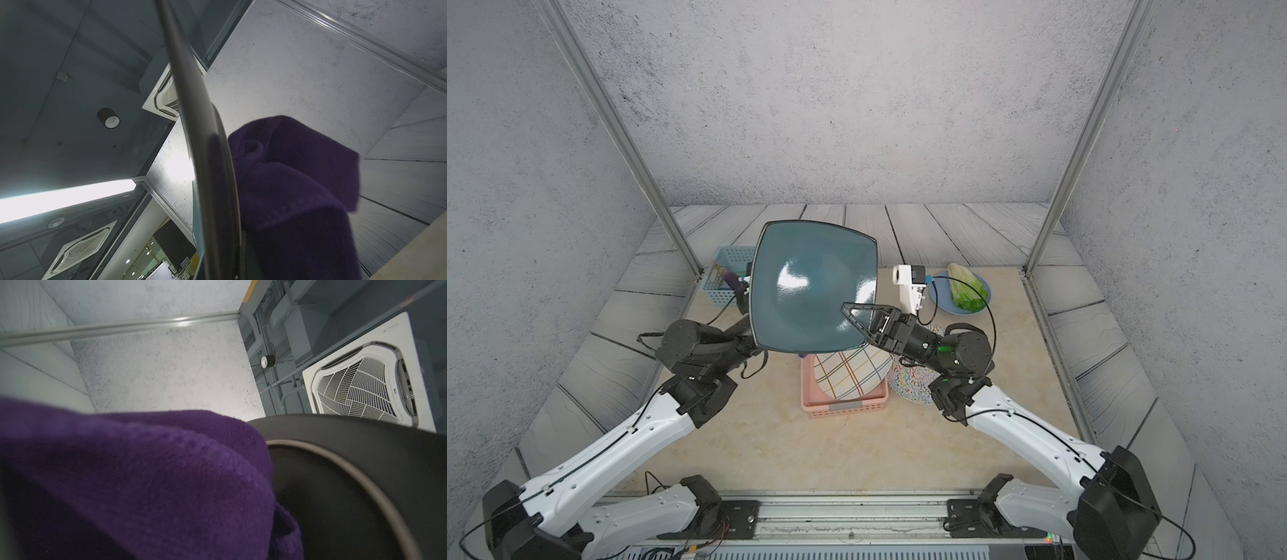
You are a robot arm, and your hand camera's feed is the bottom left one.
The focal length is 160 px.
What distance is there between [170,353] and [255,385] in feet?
1.37

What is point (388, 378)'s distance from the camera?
1.08 meters

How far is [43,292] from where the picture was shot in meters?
0.45

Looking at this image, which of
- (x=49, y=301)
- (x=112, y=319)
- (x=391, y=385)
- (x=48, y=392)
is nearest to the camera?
(x=49, y=301)

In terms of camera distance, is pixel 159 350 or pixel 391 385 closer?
pixel 159 350

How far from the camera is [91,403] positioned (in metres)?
0.61

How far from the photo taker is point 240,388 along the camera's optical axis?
0.77 metres

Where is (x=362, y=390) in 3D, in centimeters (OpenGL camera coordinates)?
(106.8, 26.9, -123.5)

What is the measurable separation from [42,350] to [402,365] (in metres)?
1.85

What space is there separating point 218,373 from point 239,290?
1.046ft

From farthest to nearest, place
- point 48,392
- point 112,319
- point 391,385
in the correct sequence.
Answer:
point 391,385, point 112,319, point 48,392

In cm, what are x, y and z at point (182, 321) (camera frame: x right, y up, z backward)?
(-19.9, 42.7, -68.2)

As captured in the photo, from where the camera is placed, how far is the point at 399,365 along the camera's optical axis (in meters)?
1.03

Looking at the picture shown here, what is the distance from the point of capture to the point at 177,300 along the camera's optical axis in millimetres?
595

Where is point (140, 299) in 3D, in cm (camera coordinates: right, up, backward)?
(-30.2, 41.6, -54.5)

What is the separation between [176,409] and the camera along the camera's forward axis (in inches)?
27.08

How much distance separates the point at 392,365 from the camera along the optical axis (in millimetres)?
1045

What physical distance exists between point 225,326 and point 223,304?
8.3 cm

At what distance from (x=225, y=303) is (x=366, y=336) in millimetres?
1148

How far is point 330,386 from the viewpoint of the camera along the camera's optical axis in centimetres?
144.8

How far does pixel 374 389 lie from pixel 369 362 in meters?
0.19
